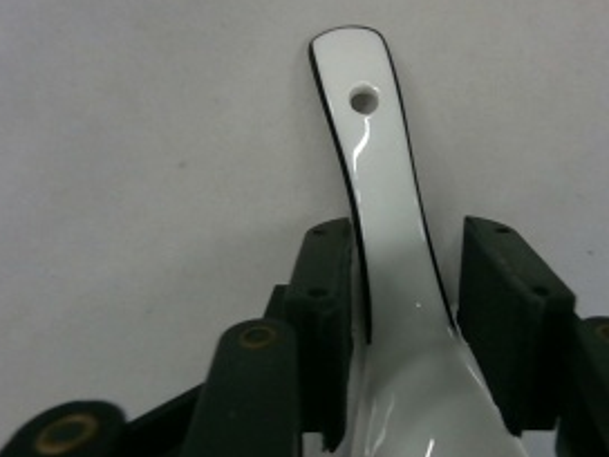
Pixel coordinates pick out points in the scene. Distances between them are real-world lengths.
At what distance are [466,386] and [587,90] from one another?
0.082 m

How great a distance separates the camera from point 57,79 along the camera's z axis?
0.362ft

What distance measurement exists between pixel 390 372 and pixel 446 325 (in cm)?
1.3

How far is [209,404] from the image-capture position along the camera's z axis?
0.057m

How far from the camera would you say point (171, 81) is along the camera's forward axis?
4.37 inches

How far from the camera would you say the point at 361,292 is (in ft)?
0.303

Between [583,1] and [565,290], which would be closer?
[565,290]

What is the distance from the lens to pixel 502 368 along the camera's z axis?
2.94 inches

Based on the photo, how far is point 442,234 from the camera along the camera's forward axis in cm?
11.3

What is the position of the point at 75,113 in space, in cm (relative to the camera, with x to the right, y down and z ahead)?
(-4.8, -2.5, 11.0)

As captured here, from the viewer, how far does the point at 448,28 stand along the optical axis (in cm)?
11.4

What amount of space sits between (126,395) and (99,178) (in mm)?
47

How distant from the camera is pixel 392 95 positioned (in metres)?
0.104

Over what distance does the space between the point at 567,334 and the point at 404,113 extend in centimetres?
6.4

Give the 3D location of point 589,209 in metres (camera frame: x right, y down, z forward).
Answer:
(0.072, -0.005, 0.114)

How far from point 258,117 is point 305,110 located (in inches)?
0.42

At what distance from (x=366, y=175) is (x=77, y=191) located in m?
0.062

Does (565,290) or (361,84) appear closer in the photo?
(565,290)

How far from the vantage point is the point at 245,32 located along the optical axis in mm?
112

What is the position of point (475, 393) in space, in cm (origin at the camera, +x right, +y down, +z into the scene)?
(3.2, 3.1, 8.7)

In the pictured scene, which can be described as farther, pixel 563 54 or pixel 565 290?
pixel 563 54
